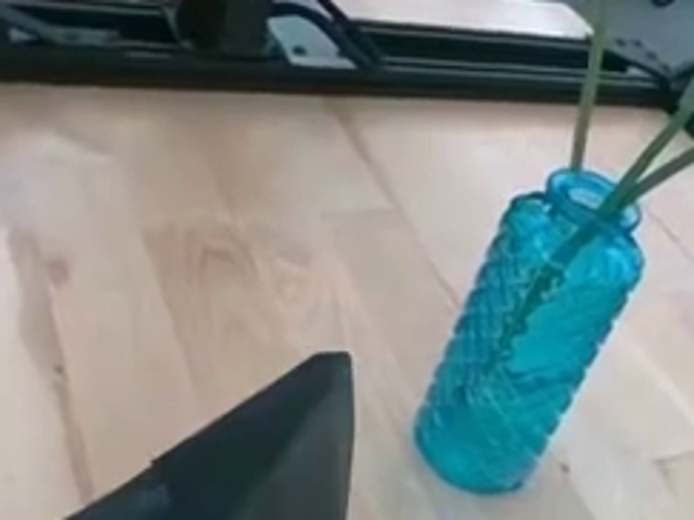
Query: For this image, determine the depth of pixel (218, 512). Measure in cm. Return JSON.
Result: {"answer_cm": 6.8}
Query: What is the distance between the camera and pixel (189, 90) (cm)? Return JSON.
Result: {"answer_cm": 55.6}
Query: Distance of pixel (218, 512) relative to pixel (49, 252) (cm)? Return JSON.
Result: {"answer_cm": 37.5}
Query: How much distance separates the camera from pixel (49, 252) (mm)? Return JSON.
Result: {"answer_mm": 423}
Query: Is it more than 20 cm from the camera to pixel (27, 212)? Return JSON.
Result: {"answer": true}
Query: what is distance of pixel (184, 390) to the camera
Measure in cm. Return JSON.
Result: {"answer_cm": 38.1}
